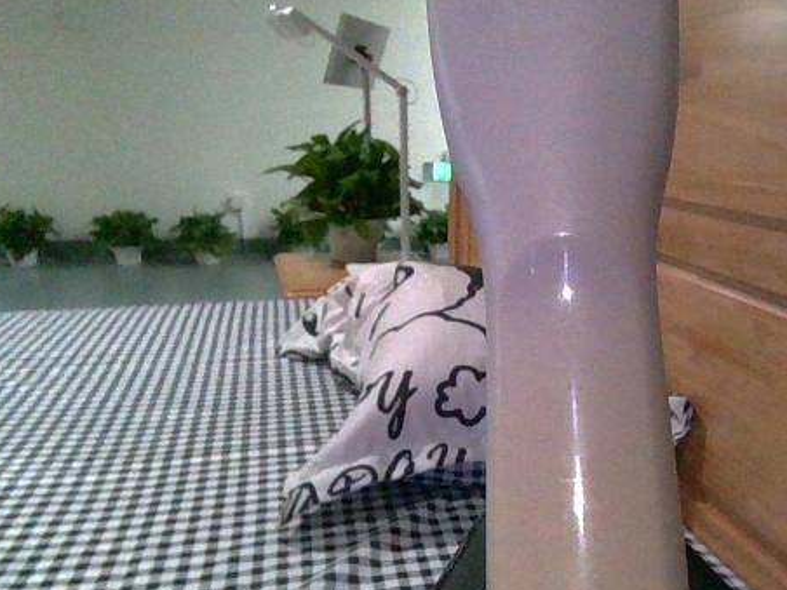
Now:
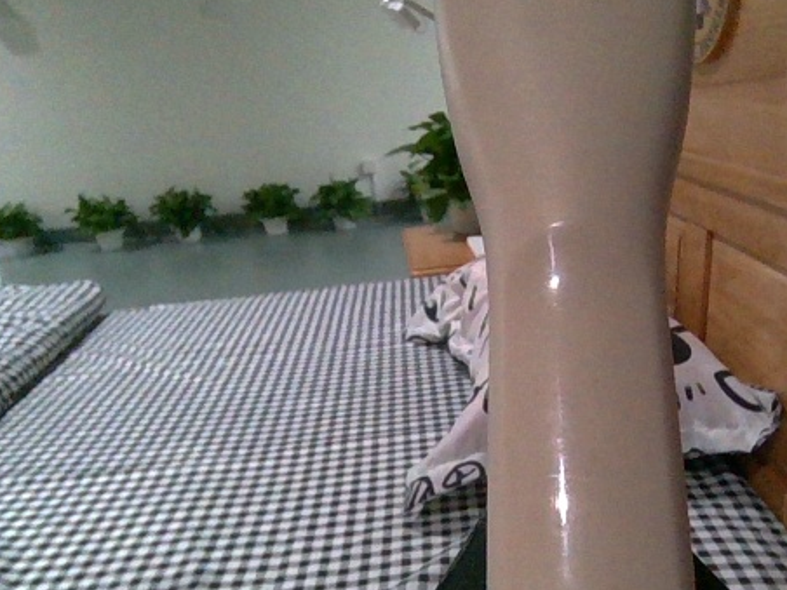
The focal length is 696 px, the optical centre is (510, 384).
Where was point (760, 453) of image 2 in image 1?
hidden
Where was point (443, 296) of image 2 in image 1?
[324, 308]
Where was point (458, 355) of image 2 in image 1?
[341, 368]
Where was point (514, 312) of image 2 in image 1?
moved
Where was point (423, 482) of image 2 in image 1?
[305, 490]
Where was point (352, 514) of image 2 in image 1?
[215, 530]
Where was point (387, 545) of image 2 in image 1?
[258, 563]
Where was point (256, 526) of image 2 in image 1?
[91, 545]
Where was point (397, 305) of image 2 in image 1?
[270, 322]
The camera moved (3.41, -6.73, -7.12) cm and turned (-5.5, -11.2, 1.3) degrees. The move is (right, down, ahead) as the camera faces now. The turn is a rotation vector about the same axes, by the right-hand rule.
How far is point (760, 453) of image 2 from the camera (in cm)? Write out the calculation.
Match in image 1: hidden, so can't triangulate
Estimated depth: about 78.3 cm
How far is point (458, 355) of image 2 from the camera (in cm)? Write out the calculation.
Match in image 1: (341, 368)
Lens distortion: small
Corrected for the turn = (341, 368) rotated by (5.5, 11.2, -1.3) degrees = (479, 304)
Disparity in y = 304 - 355 = -51 px
Pixels from centre = 304 - 384 = -80 px
Depth = (focal length * move down - pixels from centre * move ahead) / disparity = (696 * (-6.73) - (-80) * (-7.12)) / (-51) = (-4684.08 - 569.6) / (-51) = -5253.68 / (-51) = 103.0 cm
